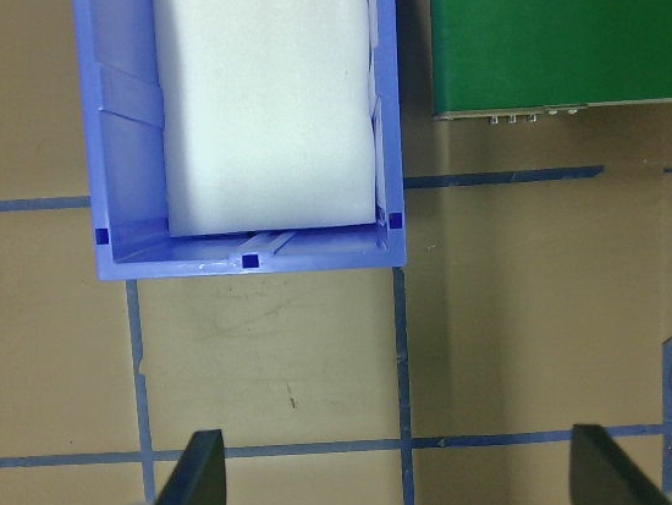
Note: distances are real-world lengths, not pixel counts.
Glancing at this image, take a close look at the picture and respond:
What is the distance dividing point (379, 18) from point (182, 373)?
14.01 inches

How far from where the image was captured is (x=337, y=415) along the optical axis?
1.728ft

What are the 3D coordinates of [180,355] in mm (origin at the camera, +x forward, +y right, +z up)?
(526, -143, -94)

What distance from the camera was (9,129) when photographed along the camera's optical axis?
0.51 metres

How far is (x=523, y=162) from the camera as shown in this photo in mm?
488

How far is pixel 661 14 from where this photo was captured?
40.2cm

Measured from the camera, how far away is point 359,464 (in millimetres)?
532

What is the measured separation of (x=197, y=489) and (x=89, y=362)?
46.2 centimetres

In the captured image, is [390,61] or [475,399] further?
[475,399]

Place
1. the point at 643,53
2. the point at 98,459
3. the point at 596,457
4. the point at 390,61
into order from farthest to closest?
the point at 98,459 > the point at 643,53 > the point at 390,61 > the point at 596,457

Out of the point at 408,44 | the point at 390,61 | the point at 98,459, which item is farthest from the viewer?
the point at 98,459

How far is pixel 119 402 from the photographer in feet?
1.76

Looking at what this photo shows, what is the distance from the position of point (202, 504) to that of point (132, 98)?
356mm

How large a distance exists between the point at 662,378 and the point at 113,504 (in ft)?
1.72

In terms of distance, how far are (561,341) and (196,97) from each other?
38.2cm

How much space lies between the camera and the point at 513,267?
50.1 centimetres

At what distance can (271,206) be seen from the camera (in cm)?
47.0

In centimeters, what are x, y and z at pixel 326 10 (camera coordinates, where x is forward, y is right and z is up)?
(45.1, -0.7, 19.5)

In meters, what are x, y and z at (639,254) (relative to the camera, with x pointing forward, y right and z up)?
(0.494, 0.269, -0.002)

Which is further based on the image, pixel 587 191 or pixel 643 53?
pixel 587 191

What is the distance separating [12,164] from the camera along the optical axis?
51.0 centimetres

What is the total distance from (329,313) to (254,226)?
107mm

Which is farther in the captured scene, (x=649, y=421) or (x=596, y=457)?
(x=649, y=421)
